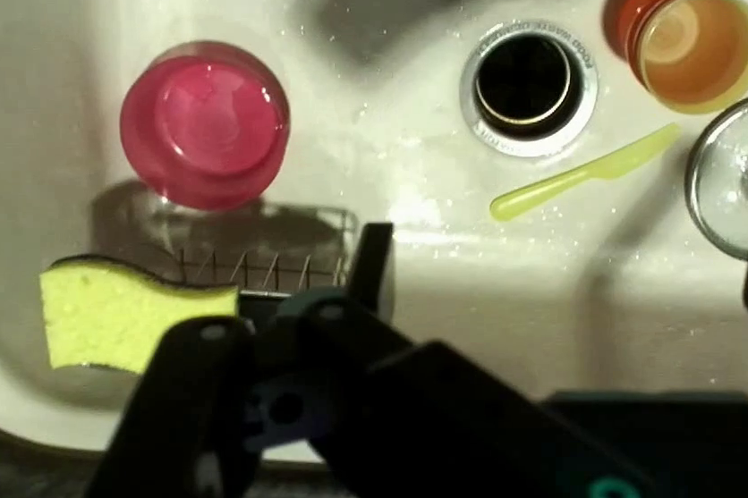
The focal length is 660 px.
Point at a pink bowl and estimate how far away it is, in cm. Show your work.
Location: (212, 123)
Edge pixels: (120, 126), (288, 126)
Size in the image = 288 - 120 = 168 px
Actual size ≈ 12.2 cm
Depth = focal length · actual size / size in the image = 660 · 12.2 / 168 = 47.9 cm
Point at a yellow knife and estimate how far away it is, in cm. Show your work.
Location: (585, 173)
Edge pixels: (491, 215), (677, 137)
Size in the image = √((677 - 491)² + (215 - 137)²) = 202 px
Actual size ≈ 17.1 cm
Depth = focal length · actual size / size in the image = 660 · 17.1 / 202 = 55.9 cm
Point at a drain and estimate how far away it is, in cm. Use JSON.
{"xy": [529, 88], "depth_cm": 54.8}
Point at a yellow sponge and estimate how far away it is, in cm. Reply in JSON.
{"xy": [123, 312], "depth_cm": 40.7}
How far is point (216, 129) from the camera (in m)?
0.53
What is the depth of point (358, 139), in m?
0.55
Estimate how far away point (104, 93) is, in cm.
48.7
